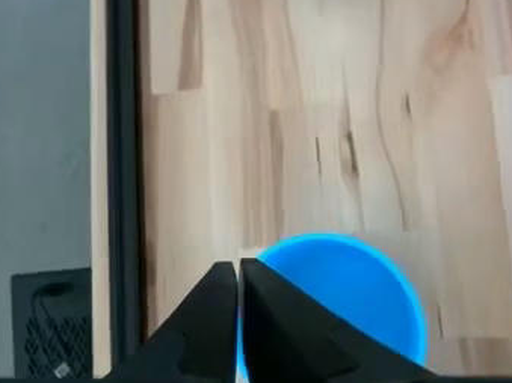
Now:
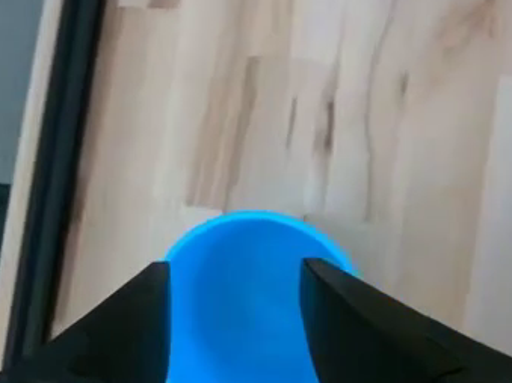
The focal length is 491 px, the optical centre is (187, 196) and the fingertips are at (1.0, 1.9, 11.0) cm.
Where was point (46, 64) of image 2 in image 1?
[102, 154]
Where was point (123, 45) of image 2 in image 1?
[162, 126]
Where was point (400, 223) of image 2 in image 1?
[436, 225]
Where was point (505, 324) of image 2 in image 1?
out of view
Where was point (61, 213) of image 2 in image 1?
[139, 277]
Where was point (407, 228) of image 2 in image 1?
[443, 228]
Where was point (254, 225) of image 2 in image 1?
[309, 246]
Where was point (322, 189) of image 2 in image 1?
[359, 209]
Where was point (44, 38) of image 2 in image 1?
[97, 133]
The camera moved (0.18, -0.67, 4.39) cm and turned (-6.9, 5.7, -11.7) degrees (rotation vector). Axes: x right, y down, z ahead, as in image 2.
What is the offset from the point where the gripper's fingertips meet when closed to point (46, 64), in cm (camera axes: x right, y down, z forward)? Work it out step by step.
In image 1: (102, 154)
Lens distortion: small
Without the rotation = (102, 154) rotated by (6.9, -5.7, 11.7) degrees = (66, 70)
Parallax in x = 66 - 46 = 20 px
Pixels from centre = 66 - 187 = -121 px
Depth = (focal length × move right - pixels from centre × move ahead) / parallax = (491 × 0.18 - (-121) × 4.39) / 20 = (88.38 - (-531.19)) / 20 = 619.57 / 20 = 31.0 cm
Right of the camera ≈ -9.0 cm
Down from the camera ≈ -8.4 cm
From the fingertips = (right, down, depth) - fingertips = (-9.0, -8.4, 31.0) - (1.0, 1.9, 11.0) = (-10.0, -10.3, 20.0) cm
Between the fingers? no
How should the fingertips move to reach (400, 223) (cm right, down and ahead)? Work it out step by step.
In image 1: (436, 225)
Lens distortion: small
Without the rotation = (436, 225) rotated by (6.9, -5.7, 11.7) degrees = (372, 209)
Parallax in x = 372 - 400 = -28 px
Pixels from centre = 372 - 187 = 185 px
Depth = (focal length × move right - pixels from centre × move ahead) / parallax = (491 × 0.18 - 185 × 4.39) / (-28) = (88.38 - 812.15) / (-28) = -723.77 / (-28) = 25.8 cm
Right of the camera = (x - centre x) × depth / focal length = (400 - 187) × 25.8 / 491 = 11.2 cm
Down from the camera = (y - centre y) × depth / focal length = (223 - 196) × 25.8 / 491 = 1.4 cm
From the fingertips = (right, down, depth) - fingertips = (11.2, 1.4, 25.8) - (1.0, 1.9, 11.0) = (10.2, -0.5, 14.8) cm
Between the fingers? no
